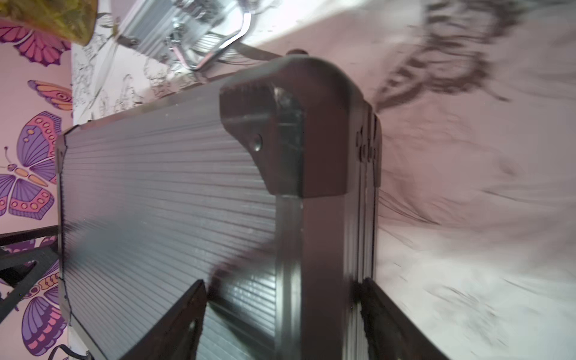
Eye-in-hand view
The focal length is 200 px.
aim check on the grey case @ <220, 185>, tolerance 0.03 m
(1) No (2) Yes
1
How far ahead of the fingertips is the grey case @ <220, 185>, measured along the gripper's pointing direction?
0.016 m.
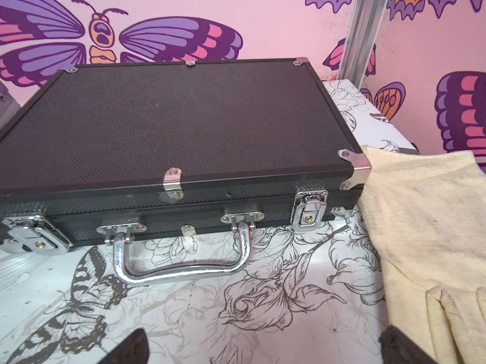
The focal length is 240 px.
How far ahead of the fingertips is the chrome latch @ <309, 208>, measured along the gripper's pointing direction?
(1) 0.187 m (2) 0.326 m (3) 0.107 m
3
